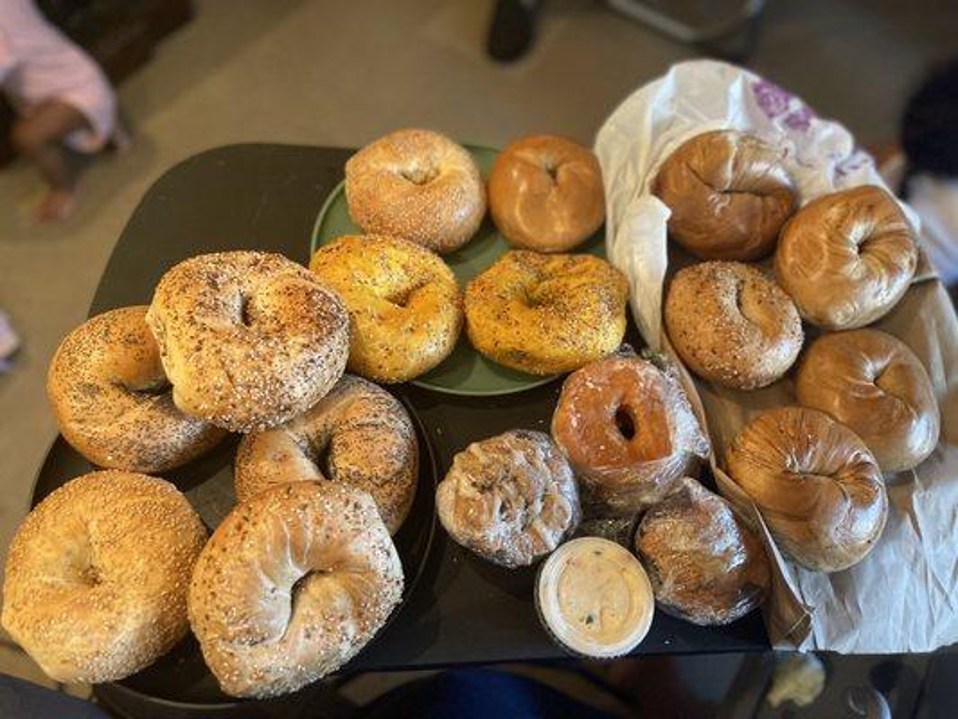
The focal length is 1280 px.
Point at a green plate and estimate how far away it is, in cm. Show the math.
Position in the image: (464, 268)
Endpoints: (342, 182), (522, 390)
Size in pixels = sqrt((522 - 342)^2 + (390 - 182)^2) = 275 px
Actual size ≈ 21.4 cm
Distance = focal length * actual size / size in pixels = 1280 * 21.4 / 275 = 99.6 cm
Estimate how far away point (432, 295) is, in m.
0.974
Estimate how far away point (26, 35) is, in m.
1.369
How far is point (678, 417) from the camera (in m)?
0.916
